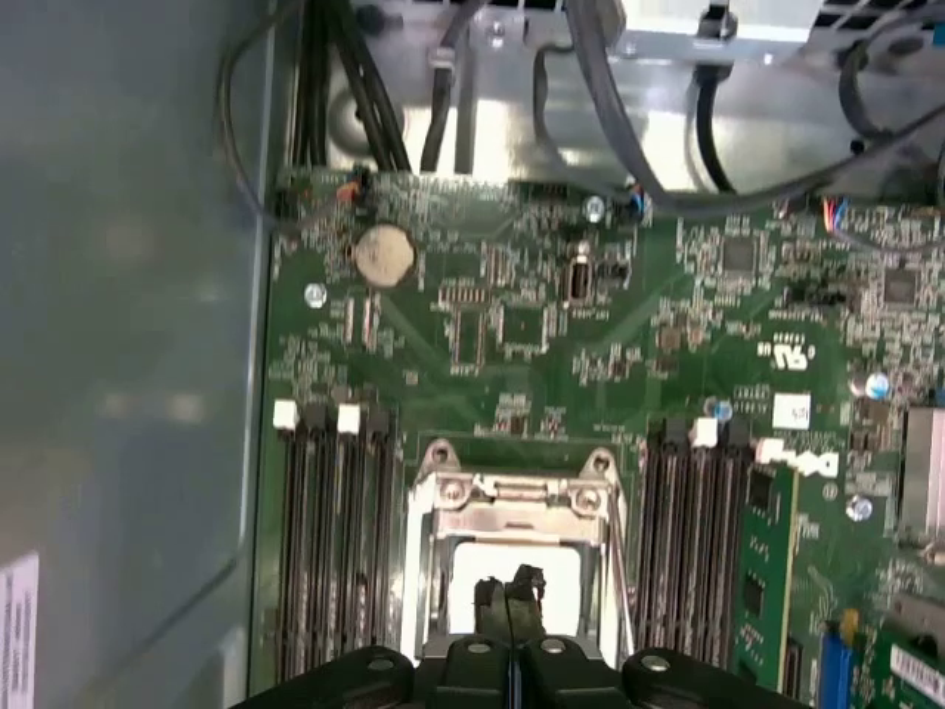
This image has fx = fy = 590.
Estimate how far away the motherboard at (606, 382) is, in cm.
20.8
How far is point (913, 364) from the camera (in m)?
0.205
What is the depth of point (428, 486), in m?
0.201
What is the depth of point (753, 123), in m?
0.217
